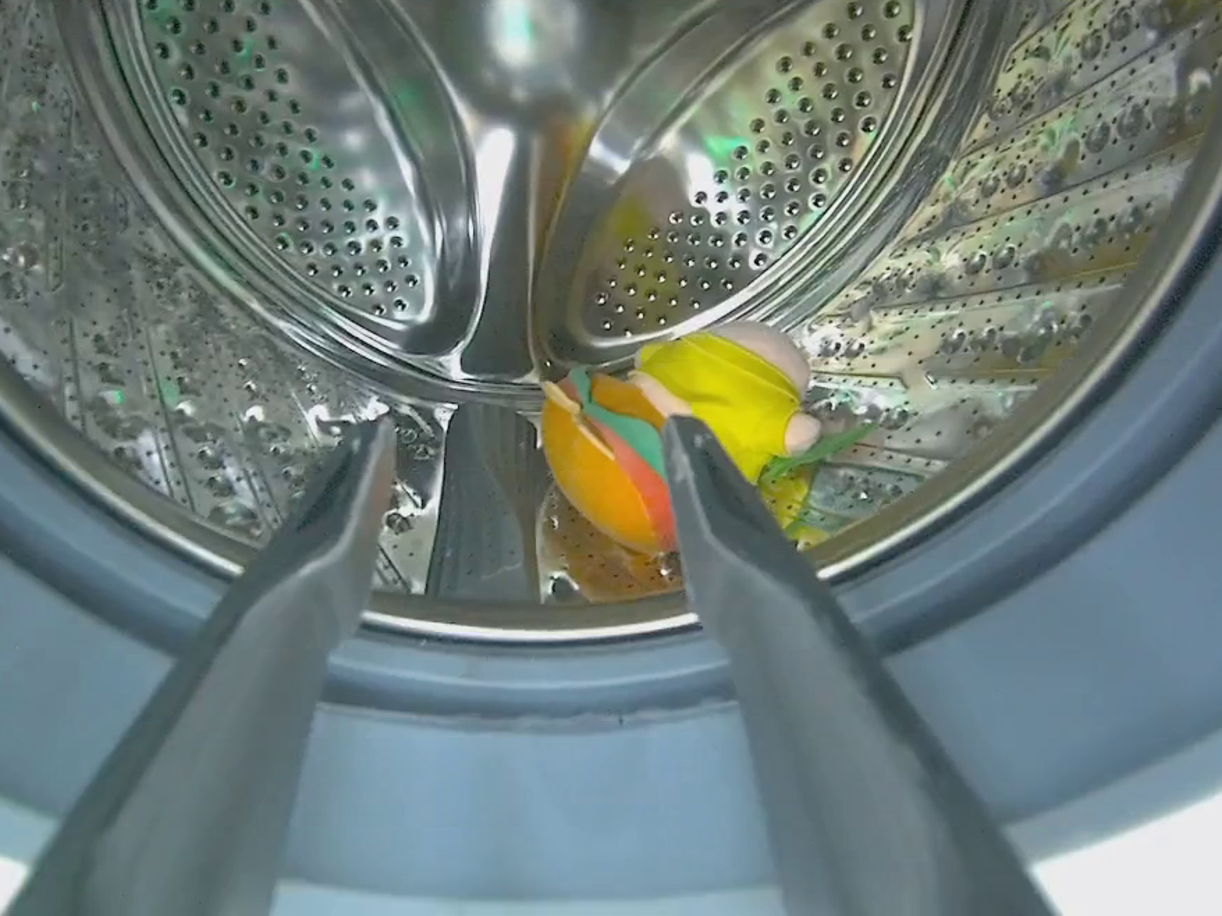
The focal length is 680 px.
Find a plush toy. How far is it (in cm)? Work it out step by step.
Position in the image: (729, 375)
Edge pixels: (563, 493), (800, 353)
Size in pixels = √((800 - 563)² + (493 - 353)²) = 275 px
Actual size ≈ 16.0 cm
Depth = focal length × actual size / size in pixels = 680 × 16.0 / 275 = 39.6 cm
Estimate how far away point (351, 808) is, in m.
0.184
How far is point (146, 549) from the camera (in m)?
0.210
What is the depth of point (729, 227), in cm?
47.6
